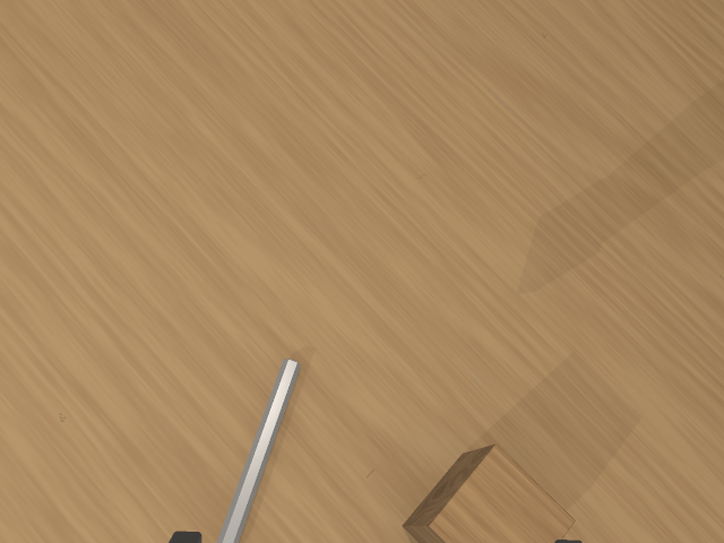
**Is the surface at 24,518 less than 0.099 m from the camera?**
no

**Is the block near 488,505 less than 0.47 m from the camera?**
yes

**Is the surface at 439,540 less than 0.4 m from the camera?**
yes

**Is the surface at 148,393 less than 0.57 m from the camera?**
yes

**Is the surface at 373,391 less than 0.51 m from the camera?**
yes

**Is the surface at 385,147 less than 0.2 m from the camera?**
no

